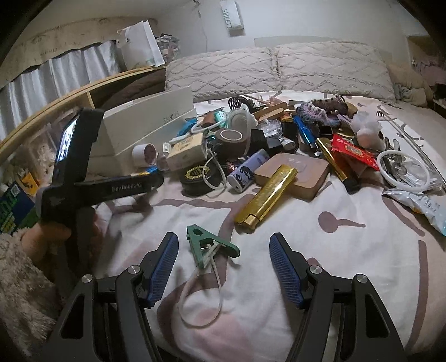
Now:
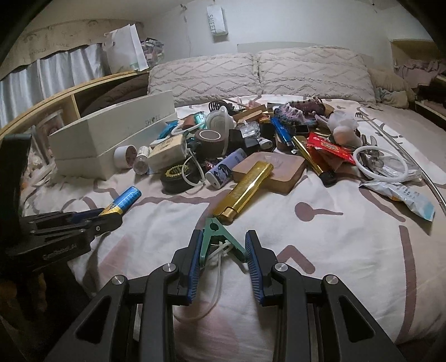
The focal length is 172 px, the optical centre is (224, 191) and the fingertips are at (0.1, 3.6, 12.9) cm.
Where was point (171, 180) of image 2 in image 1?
[191, 182]
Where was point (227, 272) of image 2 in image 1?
[247, 283]
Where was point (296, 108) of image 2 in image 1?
[319, 107]
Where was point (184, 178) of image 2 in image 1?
[205, 181]
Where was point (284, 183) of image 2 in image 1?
[308, 189]
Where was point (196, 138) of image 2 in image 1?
[217, 138]
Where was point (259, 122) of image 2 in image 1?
[281, 121]
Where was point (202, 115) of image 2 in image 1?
[222, 112]
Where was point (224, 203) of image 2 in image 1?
[247, 210]
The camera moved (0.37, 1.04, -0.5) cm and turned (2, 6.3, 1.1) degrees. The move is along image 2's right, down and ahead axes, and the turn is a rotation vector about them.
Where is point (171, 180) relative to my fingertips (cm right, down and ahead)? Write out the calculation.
Same point in image 1: (191, 182)
Lens distortion: small
With the camera's turn undone = (191, 182) rotated by (-2, -6.3, -1.1) degrees = (171, 189)
Parallax in y = 189 − 180 = 9 px, too small to triangulate
Depth ≈ 19.2 cm
Right of the camera ≈ -6.2 cm
Down from the camera ≈ -1.3 cm
Offset = (right, down, depth) − fingertips = (-6.2, -1.3, 19.2) − (0.1, 3.6, 12.9) = (-6.3, -4.9, 6.3) cm
Between the fingers? no
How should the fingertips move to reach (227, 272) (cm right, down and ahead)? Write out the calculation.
Same point in image 1: (247, 283)
Lens distortion: too large to triangulate
Depth ≈ 10.5 cm
Right of the camera ≈ 0.2 cm
Down from the camera ≈ 5.4 cm
Offset = (right, down, depth) − fingertips = (0.2, 5.4, 10.5) − (0.1, 3.6, 12.9) = (0.1, 1.8, -2.4) cm
Between the fingers? maybe
